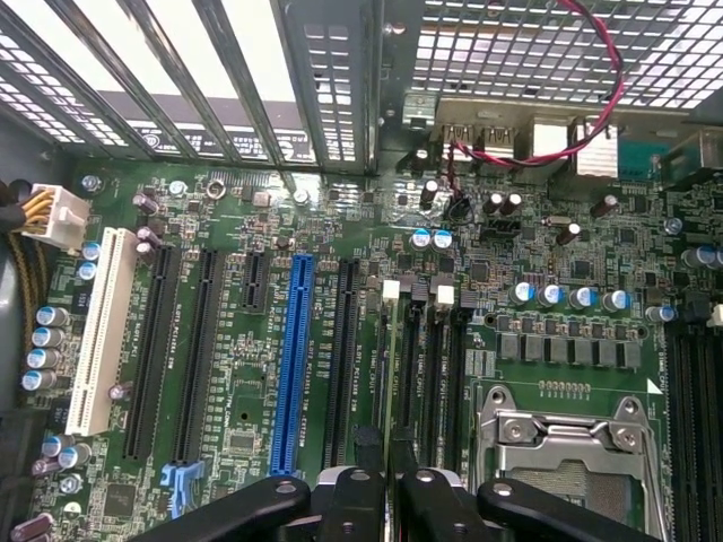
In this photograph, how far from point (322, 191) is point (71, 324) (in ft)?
0.41

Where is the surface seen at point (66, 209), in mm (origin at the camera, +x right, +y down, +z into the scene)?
(-125, -28, 186)

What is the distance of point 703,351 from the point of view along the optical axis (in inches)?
7.38

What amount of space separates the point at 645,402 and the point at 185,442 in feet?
0.64

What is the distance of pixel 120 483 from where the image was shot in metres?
0.18

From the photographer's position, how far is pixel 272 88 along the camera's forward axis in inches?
5.80

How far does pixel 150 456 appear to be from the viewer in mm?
185

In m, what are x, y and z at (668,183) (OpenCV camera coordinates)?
(0.143, -0.043, 0.204)

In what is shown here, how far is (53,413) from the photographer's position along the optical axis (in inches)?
7.33

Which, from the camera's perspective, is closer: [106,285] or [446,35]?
[446,35]

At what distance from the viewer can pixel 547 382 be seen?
0.619 feet

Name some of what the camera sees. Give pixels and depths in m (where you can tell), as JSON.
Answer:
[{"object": "ram", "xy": [390, 374]}, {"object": "white latch", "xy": [392, 289], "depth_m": 0.179}, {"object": "silver CPU socket", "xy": [565, 453], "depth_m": 0.177}]

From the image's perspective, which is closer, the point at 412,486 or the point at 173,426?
the point at 412,486

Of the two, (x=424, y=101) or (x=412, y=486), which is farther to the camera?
(x=424, y=101)

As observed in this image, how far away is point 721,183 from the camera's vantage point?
0.21 meters

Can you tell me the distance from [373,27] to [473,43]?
4.7 centimetres

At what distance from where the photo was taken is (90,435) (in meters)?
0.18

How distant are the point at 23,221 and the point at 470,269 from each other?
181 mm
